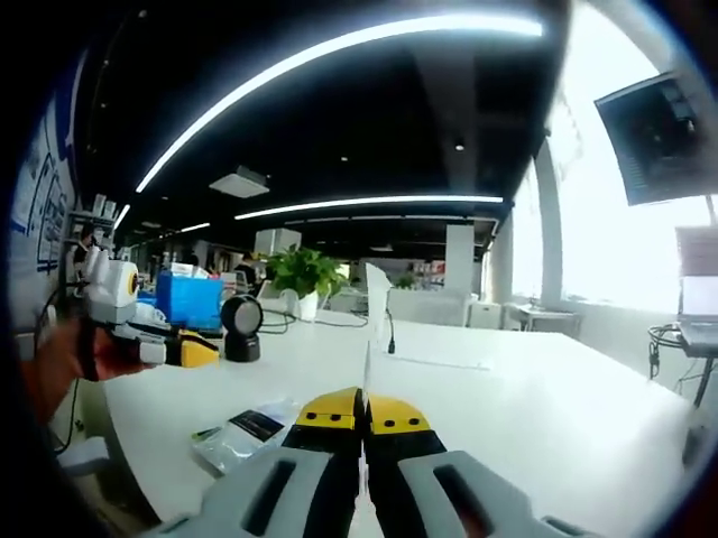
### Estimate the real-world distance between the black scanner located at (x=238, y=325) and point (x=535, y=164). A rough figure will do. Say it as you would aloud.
eleven feet

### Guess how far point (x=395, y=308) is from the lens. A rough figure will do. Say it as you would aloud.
four feet

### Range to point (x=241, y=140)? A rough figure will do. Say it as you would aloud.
eight feet

